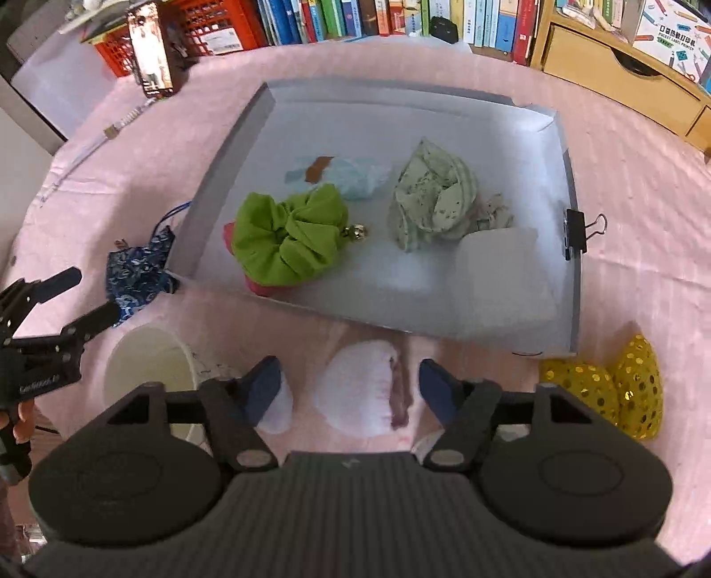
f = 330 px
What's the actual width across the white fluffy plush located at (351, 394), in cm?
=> 5.0 cm
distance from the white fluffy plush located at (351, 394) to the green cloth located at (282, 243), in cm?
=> 10.6 cm
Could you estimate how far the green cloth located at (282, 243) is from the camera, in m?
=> 0.204 m
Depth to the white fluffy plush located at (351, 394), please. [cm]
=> 20.7 cm
